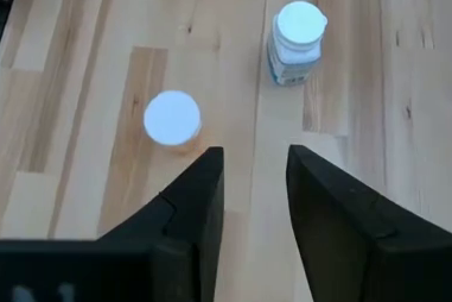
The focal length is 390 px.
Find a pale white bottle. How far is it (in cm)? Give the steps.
Location: (300, 21)
Edges: (270, 39), (320, 48)
Apparent span = √((320 - 270)² + (48 - 39)²) = 51 px
Physical span ≈ 4.3 cm
Depth = focal length × physical span / apparent span = 390 × 4.3 / 51 = 32.9 cm
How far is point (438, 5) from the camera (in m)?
0.409
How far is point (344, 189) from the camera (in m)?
0.076
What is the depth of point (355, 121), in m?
0.372
